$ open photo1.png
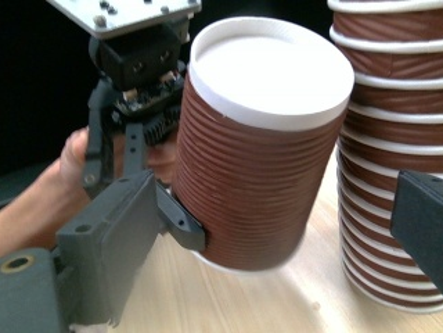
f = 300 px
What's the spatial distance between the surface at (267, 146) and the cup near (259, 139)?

Close to 0.4 centimetres.

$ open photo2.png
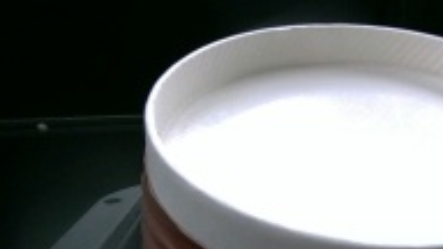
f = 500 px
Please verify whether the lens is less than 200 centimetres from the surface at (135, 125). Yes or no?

yes

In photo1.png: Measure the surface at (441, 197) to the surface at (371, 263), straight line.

12.8 centimetres

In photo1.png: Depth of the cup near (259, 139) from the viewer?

10.3 centimetres or so.

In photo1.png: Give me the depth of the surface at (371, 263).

Around 18.2 centimetres.

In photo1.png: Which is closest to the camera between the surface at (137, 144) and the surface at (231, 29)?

The surface at (231, 29), by the look of it.

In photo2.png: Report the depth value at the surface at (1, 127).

The surface at (1, 127) sits about 125.1 centimetres away.

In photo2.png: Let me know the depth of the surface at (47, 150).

128.9 centimetres from the camera.

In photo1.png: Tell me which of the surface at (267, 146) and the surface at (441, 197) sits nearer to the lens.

The surface at (441, 197), it seems.

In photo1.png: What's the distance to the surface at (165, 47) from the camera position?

Estimated at 18.5 centimetres.

